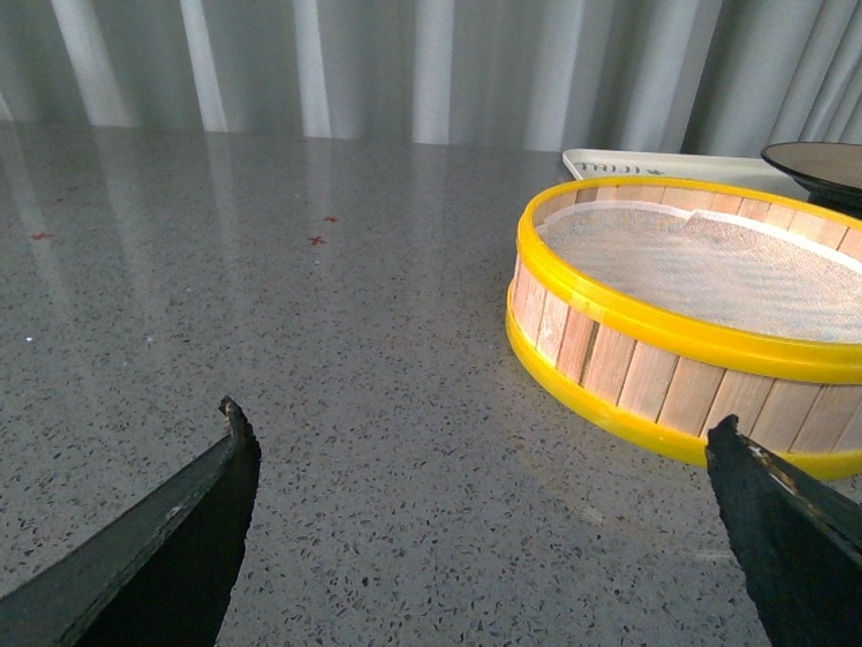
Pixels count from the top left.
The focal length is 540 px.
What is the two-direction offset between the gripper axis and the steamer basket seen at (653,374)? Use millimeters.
Aligning the claw with the steamer basket seen at (653,374) in the end effector's frame takes 85 millimetres to the right and 59 millimetres down.
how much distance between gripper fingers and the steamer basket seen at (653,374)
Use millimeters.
Around 150 millimetres to the steamer basket seen at (653,374).
